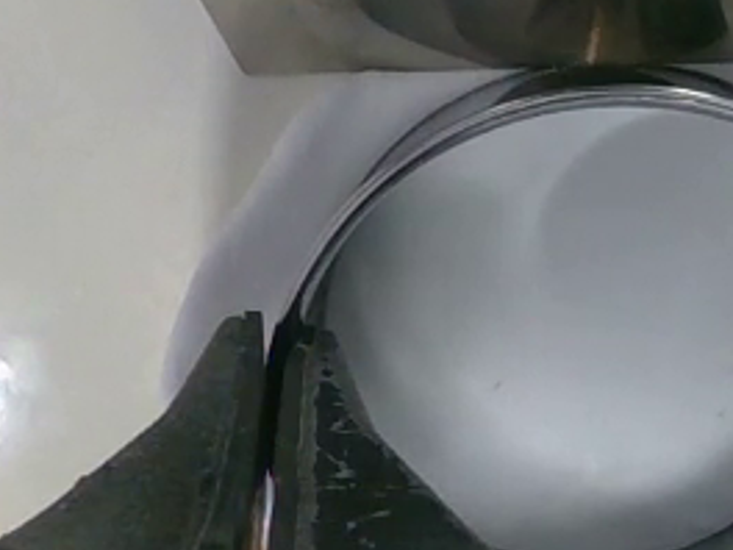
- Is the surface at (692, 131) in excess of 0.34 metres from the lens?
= No.
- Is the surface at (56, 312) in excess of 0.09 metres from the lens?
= Yes.
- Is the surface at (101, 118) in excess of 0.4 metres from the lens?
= No.
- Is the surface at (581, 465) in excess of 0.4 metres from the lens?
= No.
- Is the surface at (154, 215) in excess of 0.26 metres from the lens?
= No.
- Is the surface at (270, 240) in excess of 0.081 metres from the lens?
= Yes.
